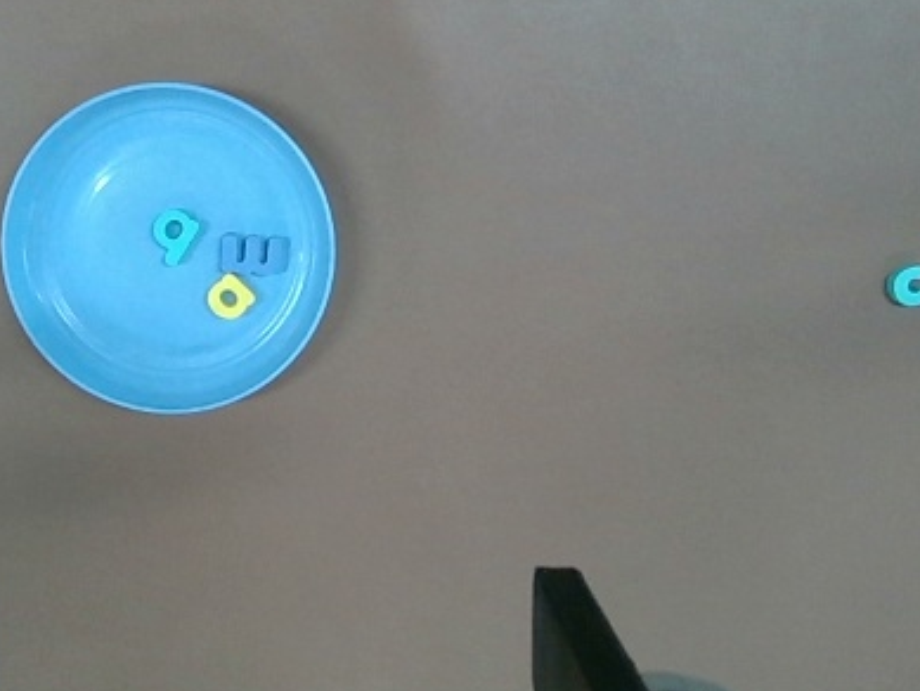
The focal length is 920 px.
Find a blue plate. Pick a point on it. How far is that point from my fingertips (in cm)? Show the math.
Where the fingertips would meet: pixel (266, 588), depth: about 16.4 cm
Blue plate: pixel (157, 162), depth: about 55.5 cm
Forward = object depth - fingertip depth = 55.5 - 16.4 = 39.1 cm
Right of the fingertips: about -9.1 cm
Down from the fingertips: about -11.1 cm
Total distance = sqrt(forward^2 + right^2 + down^2) = sqrt(39.1^2 + (-9.1)^2 + (-11.1)^2) = 41.7 cm
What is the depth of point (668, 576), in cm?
59.6
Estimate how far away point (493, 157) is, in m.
0.559
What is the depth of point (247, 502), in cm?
58.9
